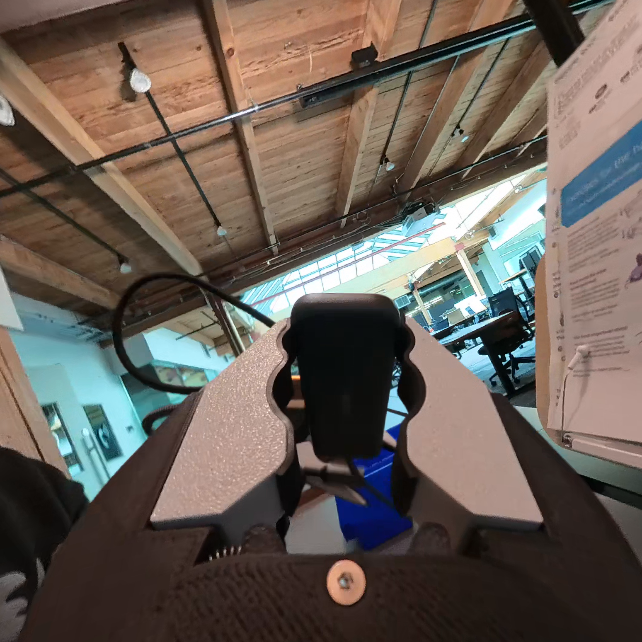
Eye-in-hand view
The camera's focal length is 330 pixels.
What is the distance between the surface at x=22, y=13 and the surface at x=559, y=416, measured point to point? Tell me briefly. It comes to 1.78 m.
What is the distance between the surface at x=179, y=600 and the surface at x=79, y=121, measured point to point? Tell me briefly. It comes to 3.56 m.
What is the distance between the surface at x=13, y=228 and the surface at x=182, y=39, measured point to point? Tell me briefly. It comes to 2.37 m.
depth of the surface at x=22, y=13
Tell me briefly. The surface at x=22, y=13 sits about 1.21 m away.
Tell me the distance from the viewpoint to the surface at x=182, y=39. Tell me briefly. Depth: 2.54 m.
